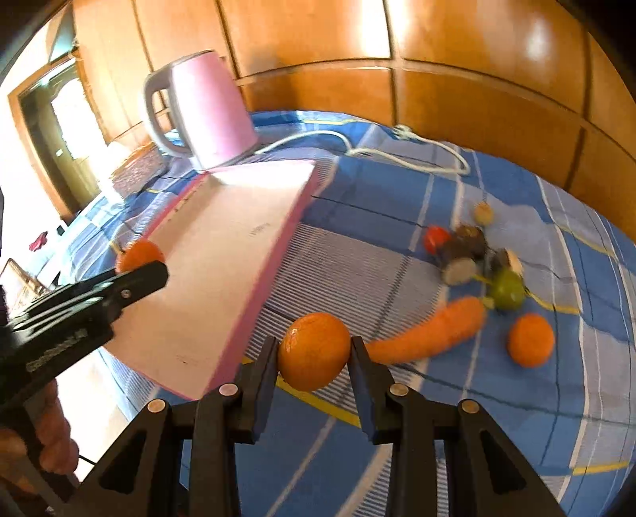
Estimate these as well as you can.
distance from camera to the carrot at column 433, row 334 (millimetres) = 145
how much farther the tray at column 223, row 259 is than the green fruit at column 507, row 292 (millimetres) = 89
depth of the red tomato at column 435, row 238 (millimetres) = 202
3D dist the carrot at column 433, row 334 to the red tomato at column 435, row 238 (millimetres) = 99
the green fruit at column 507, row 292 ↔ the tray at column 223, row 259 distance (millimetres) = 267
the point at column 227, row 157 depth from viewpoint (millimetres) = 386
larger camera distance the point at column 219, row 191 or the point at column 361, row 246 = point at column 219, row 191
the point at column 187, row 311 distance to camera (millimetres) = 204
